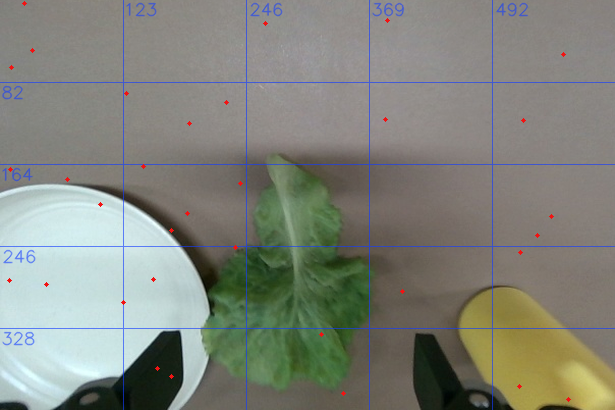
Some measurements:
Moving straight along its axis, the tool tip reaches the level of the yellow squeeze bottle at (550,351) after 5.1 cm.
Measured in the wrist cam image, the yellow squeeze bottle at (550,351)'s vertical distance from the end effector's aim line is 3.2 cm down.
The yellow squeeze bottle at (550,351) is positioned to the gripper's right.
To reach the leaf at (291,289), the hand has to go left.
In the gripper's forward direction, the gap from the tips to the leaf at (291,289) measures 11.7 cm.
